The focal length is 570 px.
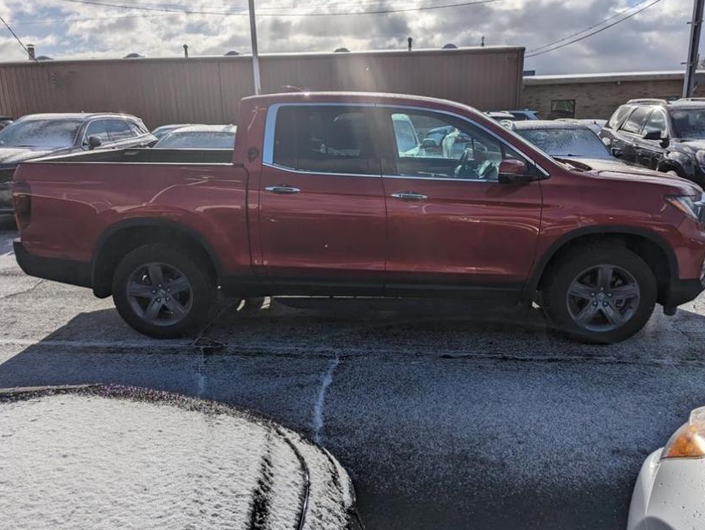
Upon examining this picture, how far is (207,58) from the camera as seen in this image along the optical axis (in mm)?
25102

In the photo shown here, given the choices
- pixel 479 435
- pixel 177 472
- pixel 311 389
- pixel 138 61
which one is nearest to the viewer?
pixel 177 472

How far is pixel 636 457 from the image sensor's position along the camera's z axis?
3.11 m

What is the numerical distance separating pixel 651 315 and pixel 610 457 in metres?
2.36

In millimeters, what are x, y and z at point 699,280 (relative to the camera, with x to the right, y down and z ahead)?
(2720, 124, 4442)

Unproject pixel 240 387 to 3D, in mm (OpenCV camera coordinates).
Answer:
(-772, 848, 3983)

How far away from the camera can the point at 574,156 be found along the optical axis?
8.74 metres

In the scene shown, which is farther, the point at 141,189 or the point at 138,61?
the point at 138,61

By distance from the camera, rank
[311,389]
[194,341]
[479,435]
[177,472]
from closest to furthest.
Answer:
1. [177,472]
2. [479,435]
3. [311,389]
4. [194,341]

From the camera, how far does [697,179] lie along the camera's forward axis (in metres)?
8.60

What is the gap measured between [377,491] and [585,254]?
2604mm

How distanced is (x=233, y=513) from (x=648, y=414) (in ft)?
9.31

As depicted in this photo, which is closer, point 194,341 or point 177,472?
point 177,472

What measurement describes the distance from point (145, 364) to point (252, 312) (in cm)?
134

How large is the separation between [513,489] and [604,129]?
1139cm

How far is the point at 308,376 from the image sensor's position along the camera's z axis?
13.6 ft

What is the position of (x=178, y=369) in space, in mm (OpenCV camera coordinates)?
(-1293, 778, 4286)

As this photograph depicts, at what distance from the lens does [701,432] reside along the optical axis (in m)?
2.07

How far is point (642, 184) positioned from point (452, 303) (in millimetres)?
1721

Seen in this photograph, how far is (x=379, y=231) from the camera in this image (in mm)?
4401

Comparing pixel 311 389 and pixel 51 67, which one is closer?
pixel 311 389

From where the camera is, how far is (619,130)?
1165cm

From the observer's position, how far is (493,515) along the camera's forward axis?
267cm
